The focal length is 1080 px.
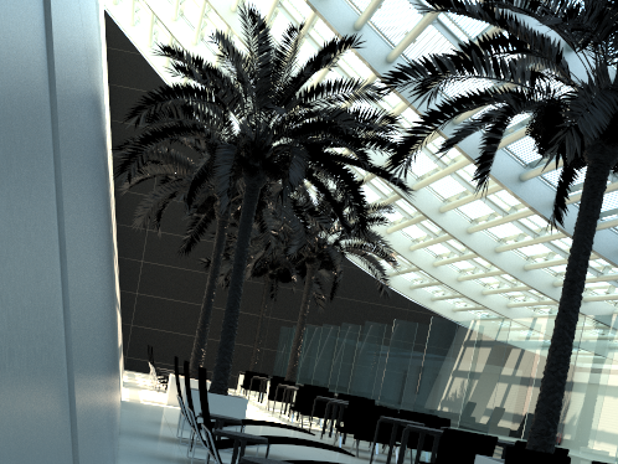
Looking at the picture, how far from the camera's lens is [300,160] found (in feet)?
55.1

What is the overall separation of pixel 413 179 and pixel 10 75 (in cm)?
2904

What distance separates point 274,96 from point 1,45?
1570 cm

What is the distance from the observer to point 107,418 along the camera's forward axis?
7.73 metres

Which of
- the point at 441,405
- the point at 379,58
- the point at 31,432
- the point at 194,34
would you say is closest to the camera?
the point at 31,432

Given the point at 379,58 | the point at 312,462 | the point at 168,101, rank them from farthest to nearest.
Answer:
the point at 379,58
the point at 168,101
the point at 312,462

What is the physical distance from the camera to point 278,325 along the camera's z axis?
140 feet

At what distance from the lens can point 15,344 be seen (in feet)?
6.06

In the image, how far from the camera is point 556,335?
12.7 metres

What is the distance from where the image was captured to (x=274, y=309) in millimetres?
42816

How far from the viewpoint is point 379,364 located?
2620cm

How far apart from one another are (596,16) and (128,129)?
32369mm

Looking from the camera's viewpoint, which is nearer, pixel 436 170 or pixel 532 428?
pixel 532 428

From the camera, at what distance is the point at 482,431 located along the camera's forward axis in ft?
58.3

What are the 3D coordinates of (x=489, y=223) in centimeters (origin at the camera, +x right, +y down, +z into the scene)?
(460, -12, 2927)

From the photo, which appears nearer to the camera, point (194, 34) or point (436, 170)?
point (436, 170)

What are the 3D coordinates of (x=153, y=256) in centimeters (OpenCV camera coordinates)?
(-596, 87, 4220)

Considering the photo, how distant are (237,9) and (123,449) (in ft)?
65.2

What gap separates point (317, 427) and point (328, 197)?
296 inches

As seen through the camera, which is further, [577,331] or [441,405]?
[441,405]

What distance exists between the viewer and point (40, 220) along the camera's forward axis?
2655 millimetres

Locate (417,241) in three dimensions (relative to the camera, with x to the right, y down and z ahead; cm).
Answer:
(355, 38, 3717)

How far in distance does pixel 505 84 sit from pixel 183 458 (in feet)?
38.1
